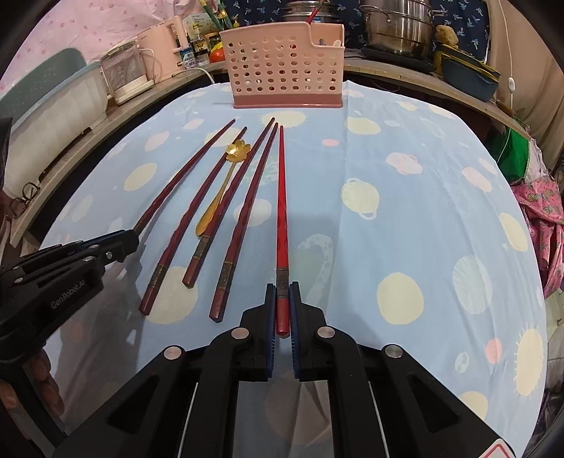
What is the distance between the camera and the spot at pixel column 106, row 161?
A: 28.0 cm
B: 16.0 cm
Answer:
A
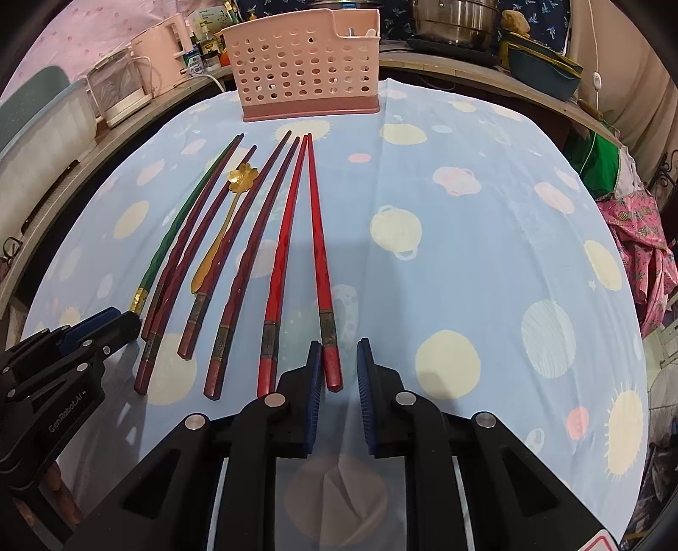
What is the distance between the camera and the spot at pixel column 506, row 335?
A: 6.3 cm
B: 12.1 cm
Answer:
B
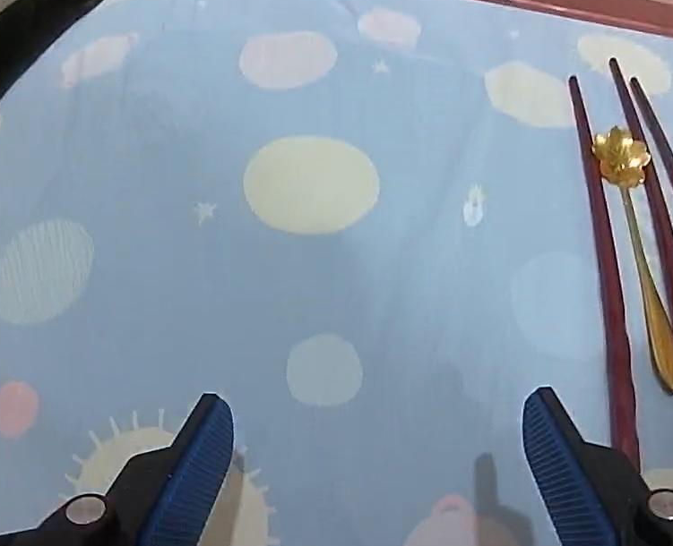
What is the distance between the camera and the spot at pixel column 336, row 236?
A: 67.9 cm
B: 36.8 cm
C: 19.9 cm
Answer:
C
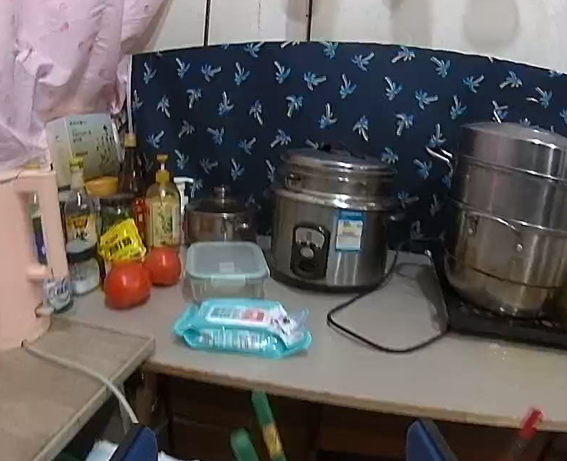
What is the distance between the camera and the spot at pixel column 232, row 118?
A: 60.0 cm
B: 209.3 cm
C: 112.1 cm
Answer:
C
